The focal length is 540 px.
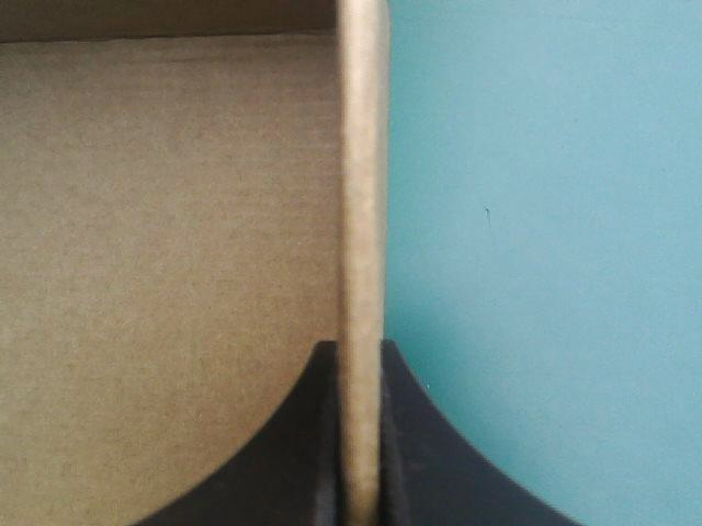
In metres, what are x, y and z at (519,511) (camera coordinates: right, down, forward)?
(0.019, 0.031, 0.062)

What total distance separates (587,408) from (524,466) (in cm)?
4.9

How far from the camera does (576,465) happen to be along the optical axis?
1.005 ft

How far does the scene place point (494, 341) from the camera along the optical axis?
0.34m

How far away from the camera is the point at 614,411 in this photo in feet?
1.02

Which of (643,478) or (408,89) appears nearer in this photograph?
(643,478)

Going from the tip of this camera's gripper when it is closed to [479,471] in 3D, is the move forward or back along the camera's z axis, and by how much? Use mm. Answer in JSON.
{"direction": "back", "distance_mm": 50}

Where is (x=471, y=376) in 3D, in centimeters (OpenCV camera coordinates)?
(7.4, 8.5, 33.3)

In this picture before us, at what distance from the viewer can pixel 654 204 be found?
13.61 inches

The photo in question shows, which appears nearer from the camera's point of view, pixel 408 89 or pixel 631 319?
pixel 631 319

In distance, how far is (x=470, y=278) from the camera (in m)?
0.35

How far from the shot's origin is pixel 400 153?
395 millimetres

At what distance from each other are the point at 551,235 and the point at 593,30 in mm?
162

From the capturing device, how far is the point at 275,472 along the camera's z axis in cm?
7.0

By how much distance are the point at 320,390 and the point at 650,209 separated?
321 millimetres

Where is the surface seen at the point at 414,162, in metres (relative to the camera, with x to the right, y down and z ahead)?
(0.046, -0.054, 0.390)

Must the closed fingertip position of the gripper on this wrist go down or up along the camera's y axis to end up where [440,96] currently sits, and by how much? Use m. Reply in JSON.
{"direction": "up", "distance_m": 0.137}

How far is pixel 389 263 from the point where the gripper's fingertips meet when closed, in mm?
248

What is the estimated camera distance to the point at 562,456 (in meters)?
0.31

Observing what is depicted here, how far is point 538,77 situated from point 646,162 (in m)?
0.10

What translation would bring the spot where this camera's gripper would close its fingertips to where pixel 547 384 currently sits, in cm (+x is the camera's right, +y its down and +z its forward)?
(11.6, 5.5, 20.1)

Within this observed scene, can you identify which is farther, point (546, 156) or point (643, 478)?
point (546, 156)

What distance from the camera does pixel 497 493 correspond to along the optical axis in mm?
66

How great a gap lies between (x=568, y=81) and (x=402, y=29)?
0.441 ft

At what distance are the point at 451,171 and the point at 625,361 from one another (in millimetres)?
161
